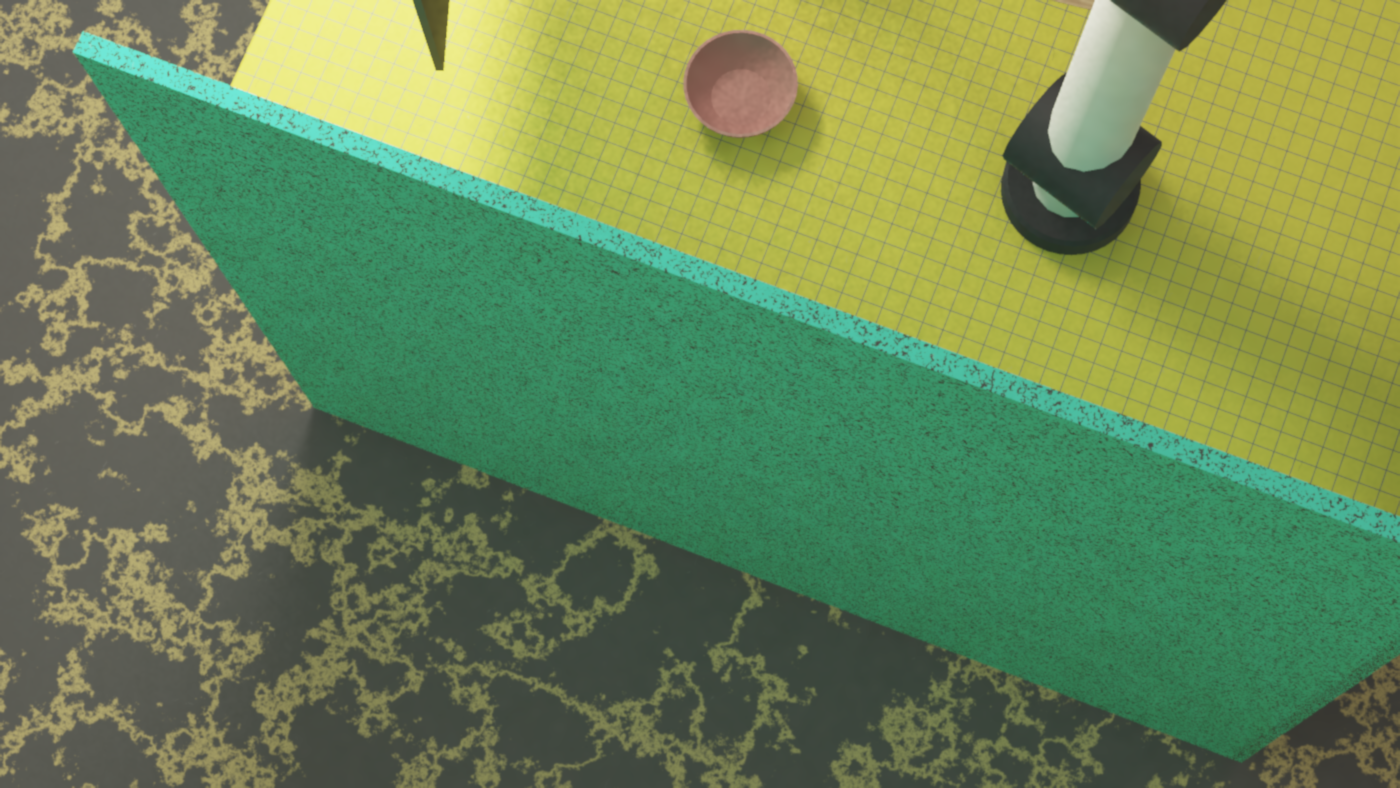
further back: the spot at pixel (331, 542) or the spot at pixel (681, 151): the spot at pixel (331, 542)
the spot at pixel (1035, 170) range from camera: 2.37 m
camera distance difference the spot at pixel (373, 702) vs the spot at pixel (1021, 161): 0.85 m
